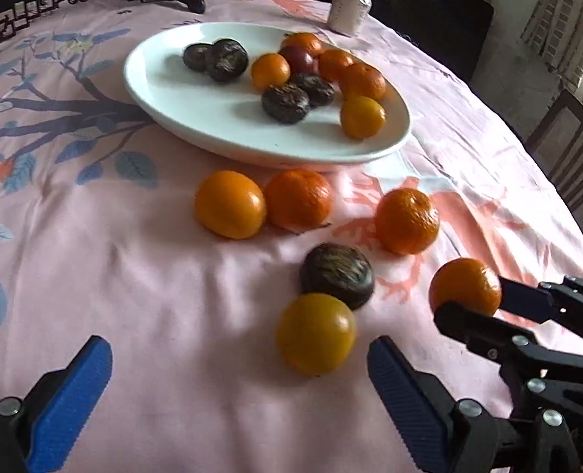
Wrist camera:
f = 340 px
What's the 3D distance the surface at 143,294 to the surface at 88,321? 1.2 in
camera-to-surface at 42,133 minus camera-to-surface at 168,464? 3.7 in
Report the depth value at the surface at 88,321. 5.3 in
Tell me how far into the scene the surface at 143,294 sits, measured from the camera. 6.0 in
